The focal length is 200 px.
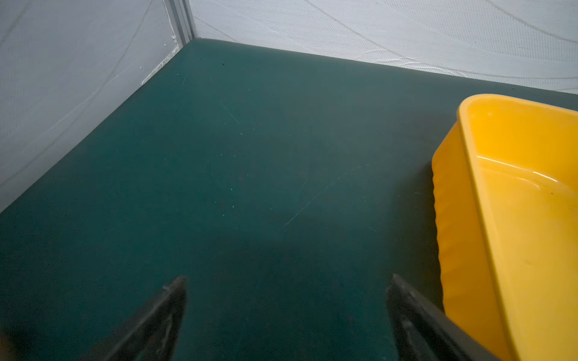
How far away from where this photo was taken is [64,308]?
0.456 ft

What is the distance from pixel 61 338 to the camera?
0.130 meters

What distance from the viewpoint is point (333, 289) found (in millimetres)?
152

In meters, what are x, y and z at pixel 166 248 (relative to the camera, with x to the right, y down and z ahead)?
(-0.097, 0.057, 0.165)

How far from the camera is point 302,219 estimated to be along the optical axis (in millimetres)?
184

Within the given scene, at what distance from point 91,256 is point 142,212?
44mm

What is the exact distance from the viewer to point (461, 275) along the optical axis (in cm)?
12.8

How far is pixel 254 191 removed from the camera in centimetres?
20.0

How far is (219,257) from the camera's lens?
0.163 metres

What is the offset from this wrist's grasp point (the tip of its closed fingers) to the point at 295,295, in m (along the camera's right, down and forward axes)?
(0.008, 0.033, 0.055)

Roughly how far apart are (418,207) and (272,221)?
0.140m

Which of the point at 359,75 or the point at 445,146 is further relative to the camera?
the point at 359,75

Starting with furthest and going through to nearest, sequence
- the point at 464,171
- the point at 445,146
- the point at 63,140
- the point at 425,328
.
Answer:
the point at 63,140, the point at 445,146, the point at 464,171, the point at 425,328

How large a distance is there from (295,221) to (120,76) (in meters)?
0.326

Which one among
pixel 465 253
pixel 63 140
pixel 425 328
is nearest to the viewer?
pixel 425 328

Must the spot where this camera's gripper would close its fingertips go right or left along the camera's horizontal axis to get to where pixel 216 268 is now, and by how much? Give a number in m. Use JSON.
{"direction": "left", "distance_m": 0.053}

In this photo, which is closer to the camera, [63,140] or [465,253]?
[465,253]

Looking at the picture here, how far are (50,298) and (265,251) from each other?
0.503ft

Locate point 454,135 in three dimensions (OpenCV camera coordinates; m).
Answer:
(0.148, -0.031, 0.177)

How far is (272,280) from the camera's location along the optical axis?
154 millimetres

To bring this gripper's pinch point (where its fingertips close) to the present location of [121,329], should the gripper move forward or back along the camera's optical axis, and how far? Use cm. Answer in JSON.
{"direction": "back", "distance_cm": 3.1}

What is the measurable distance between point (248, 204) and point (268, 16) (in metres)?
0.336

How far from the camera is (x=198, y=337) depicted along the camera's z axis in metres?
0.133

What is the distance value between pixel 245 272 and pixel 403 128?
0.246 m

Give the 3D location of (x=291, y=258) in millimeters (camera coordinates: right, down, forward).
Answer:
(5, 64, 164)

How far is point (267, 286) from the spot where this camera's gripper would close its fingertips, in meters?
0.065

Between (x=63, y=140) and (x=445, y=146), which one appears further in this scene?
(x=63, y=140)
